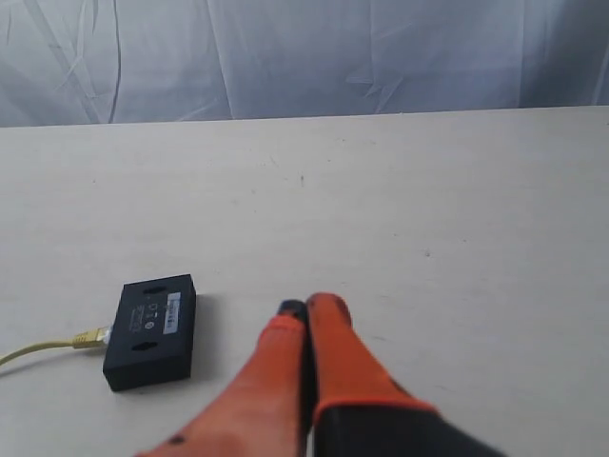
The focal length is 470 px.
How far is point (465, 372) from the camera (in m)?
0.32
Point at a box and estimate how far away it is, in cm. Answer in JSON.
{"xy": [153, 327], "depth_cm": 32.9}
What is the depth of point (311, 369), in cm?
10.3
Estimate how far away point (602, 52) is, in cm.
69.0
